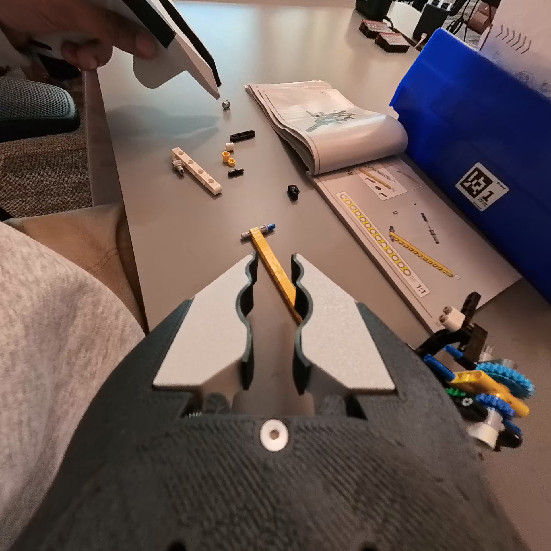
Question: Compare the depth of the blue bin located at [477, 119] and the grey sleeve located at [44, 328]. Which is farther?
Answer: The blue bin.

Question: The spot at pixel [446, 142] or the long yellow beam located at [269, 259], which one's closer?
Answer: The long yellow beam located at [269, 259].

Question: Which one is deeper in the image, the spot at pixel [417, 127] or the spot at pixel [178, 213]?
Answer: The spot at pixel [417, 127].

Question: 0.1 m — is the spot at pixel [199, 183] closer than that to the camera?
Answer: No.

